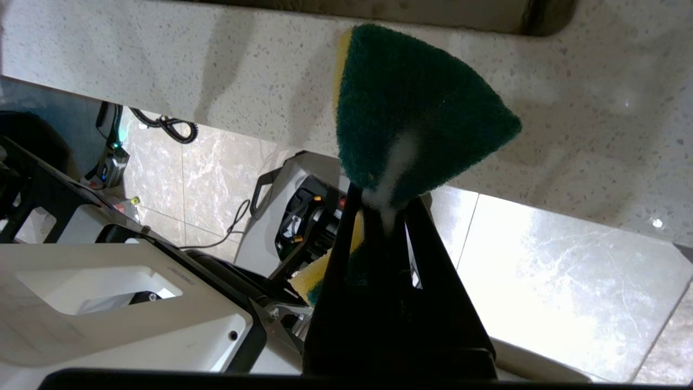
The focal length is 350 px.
### Depth estimate for the point at <641, 93>, please. Measure in centimetres. Number only.
19.2

### Which is nearer to us in this shot, the point at <504, 351> or the point at <609, 214>?
point at <609, 214>

### So how far away from us is the point at <651, 62> in this picture in centimetres? Number only.
18.7

### Depth reading at the point at <25, 115> in centimetres? Number only.
171.5

### Give me the depth of the point at <257, 234>. Measure in centimetres. Number only.
112.6

### Could you estimate how far the point at <17, 286> is from the camera in centimetres? Number only.
24.7

